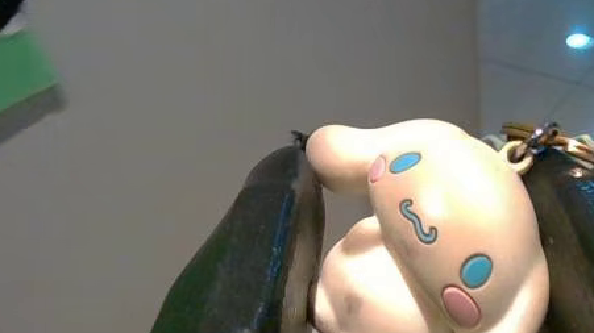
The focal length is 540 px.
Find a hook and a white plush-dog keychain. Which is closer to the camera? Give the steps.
Hook: pixel (8, 4), depth: about 41.1 cm
White plush-dog keychain: pixel (418, 253), depth: about 7.3 cm
Compare the depths: 7.3 < 41.1
Closer: white plush-dog keychain
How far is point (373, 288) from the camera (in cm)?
8.0
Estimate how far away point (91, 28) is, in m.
0.463
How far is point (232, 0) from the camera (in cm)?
56.3
